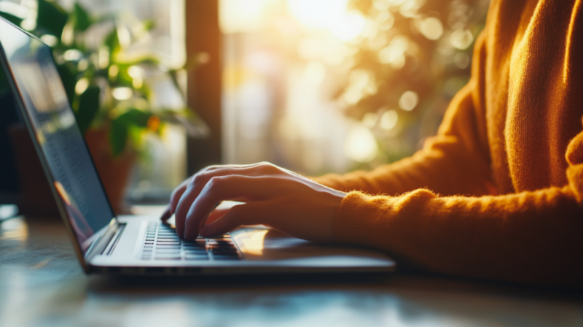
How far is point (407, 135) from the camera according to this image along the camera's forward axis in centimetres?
161

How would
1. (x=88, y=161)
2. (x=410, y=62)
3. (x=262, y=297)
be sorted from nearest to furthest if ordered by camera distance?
(x=262, y=297), (x=88, y=161), (x=410, y=62)

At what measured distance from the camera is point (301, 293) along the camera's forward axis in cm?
37

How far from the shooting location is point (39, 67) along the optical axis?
550mm

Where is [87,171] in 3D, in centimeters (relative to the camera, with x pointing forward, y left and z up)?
(62, 34, -1)

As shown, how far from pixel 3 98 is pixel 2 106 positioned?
0.03m

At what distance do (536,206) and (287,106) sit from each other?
2016 mm

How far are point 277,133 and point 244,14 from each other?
0.94 m

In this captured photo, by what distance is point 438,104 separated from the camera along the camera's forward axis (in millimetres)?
1427

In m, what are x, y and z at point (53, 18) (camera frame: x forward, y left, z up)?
(0.99, 0.63, 0.38)

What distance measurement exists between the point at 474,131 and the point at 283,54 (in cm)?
100

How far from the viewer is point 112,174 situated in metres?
1.07

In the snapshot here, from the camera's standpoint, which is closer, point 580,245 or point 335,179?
point 580,245

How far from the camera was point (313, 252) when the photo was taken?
17.2 inches

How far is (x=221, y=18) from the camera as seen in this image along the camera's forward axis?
4.88ft

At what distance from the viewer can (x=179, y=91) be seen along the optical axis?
117cm

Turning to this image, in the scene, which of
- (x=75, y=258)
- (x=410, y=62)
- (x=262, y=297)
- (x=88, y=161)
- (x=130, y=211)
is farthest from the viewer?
(x=410, y=62)

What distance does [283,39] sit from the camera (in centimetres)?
154

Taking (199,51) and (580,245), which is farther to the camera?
(199,51)

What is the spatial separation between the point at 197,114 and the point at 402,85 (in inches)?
31.2

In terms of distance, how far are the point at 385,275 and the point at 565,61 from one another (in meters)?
0.36

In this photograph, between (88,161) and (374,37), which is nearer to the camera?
(88,161)

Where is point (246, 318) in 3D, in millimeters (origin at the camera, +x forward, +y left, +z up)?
(312, 37, -129)
